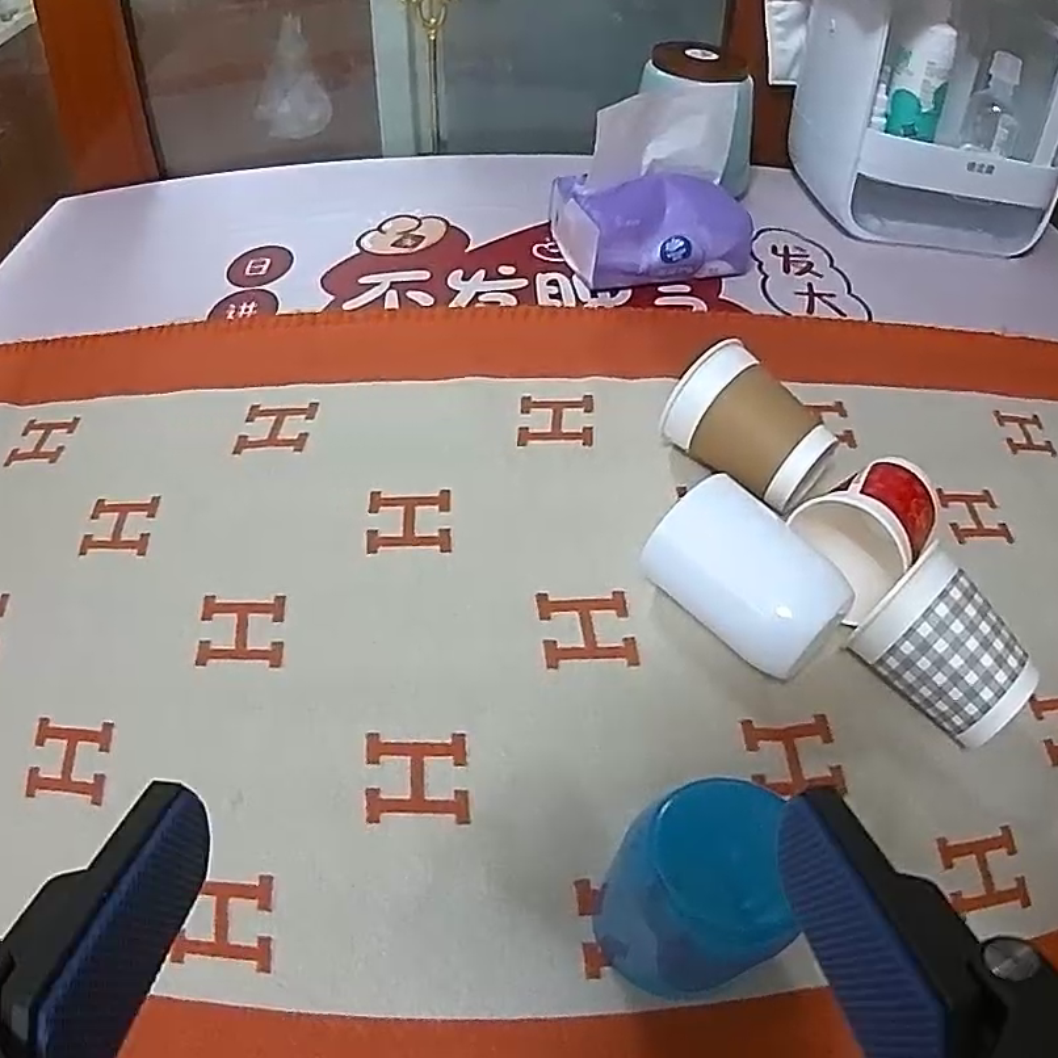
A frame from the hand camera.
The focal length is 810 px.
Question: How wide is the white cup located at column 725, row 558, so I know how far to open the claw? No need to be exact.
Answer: about 62mm

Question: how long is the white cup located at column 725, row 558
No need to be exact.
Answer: about 98mm

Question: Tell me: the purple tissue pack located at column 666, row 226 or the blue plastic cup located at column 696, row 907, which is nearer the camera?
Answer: the blue plastic cup

